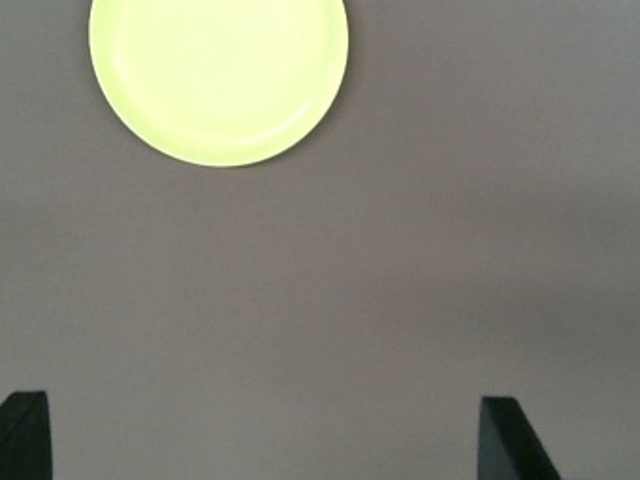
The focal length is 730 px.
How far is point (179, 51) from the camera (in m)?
0.538
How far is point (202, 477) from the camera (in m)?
0.605
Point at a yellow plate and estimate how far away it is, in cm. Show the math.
Pixel: (219, 34)
Edge pixels: (89, 36), (349, 36)
Size in the image = 349 - 89 = 260 px
Real size ~ 18.8 cm
Distance from the camera = focal length * real size / size in the image = 730 * 18.8 / 260 = 52.8 cm
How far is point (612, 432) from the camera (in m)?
0.589
